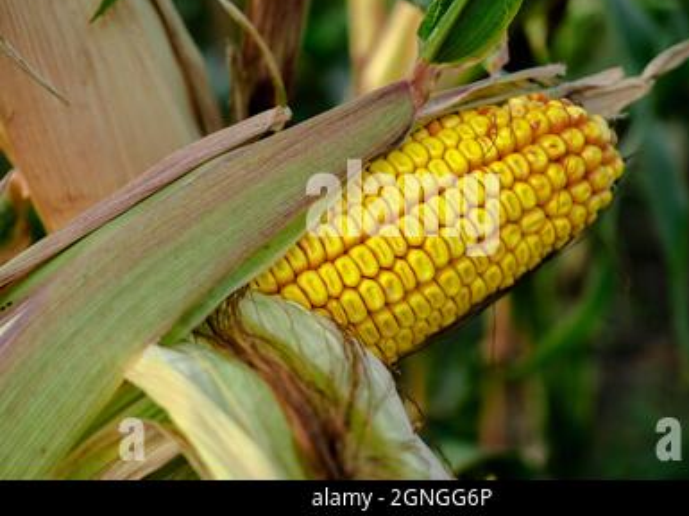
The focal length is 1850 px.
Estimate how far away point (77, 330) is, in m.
0.572
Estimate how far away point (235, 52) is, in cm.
69.7
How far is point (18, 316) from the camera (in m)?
0.580
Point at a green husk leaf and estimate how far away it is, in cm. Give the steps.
Pixel: (333, 387)
Edges: (240, 300), (448, 477)
Size in pixels = sqrt((448 - 240)^2 + (477 - 300)^2) = 273 px
Actual size: about 8.3 cm
Distance = focal length * actual size / size in pixels = 1850 * 8.3 / 273 = 56.2 cm
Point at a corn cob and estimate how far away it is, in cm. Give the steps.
Pixel: (439, 264)
Edges: (306, 307), (607, 128)
Size in pixels = sqrt((607 - 306)^2 + (307 - 128)^2) = 350 px
Actual size: about 11.6 cm
Distance = focal length * actual size / size in pixels = 1850 * 11.6 / 350 = 61.3 cm
